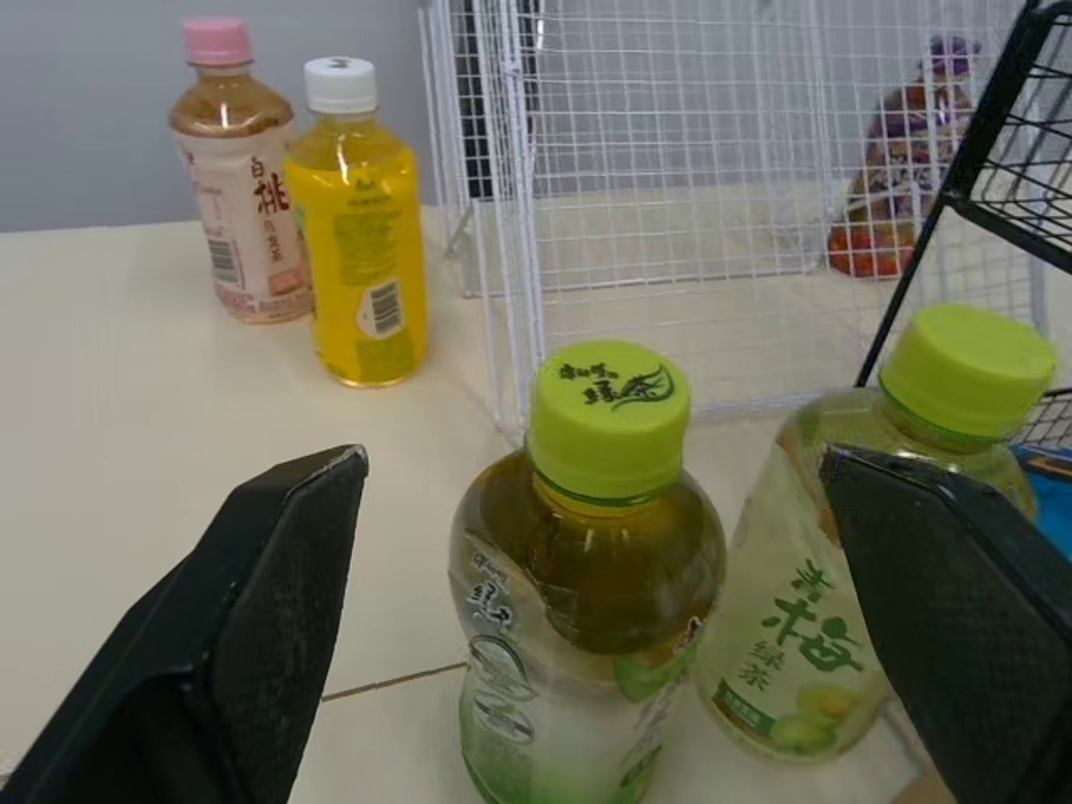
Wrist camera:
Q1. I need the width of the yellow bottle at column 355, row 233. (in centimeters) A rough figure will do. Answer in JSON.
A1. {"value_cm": 6}

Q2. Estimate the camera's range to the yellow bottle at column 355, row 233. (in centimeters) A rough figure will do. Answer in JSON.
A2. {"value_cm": 30}

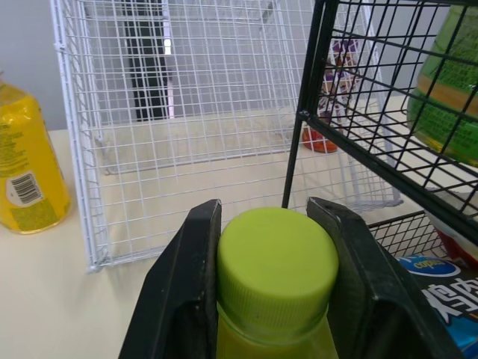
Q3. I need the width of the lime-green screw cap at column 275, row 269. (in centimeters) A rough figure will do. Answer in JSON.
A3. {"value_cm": 3}

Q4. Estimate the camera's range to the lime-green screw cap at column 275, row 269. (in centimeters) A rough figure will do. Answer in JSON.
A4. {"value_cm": 7}

